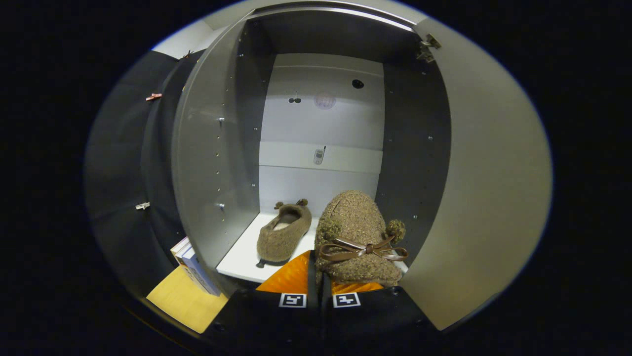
Is the camera closer to point [198, 267] than to point [442, 166]?
Answer:
nope
What distance is point [334, 110] from the camera at? Use cm. Use a full sentence.
Answer:
From the lens, point [334, 110] is about 38.7 cm away.
Distance, point [442, 166] to point [334, 110]? Use cm. Use a full sentence.
Answer:
A string stretched from point [442, 166] to point [334, 110] would measure 31.2 cm.
Which object has the greater depth, point [328, 117] or point [213, 138]? Use a full sentence.
Answer:
In this photo, of point [328, 117] and point [213, 138], the more distant one is point [328, 117].
How long would a straight line from point [198, 267] to point [353, 86] be? Use cm. Use a full sentence.
Answer:
Point [198, 267] and point [353, 86] are 71.6 cm apart.
If I'm looking through this camera, how far away is point [353, 86]? Use cm. Use a full sentence.
Answer:
The distance from the camera to point [353, 86] is 37.0 cm.
In this photo, does point [262, 122] lie less than 80 cm from the point the shot was taken from?
Answer:
yep
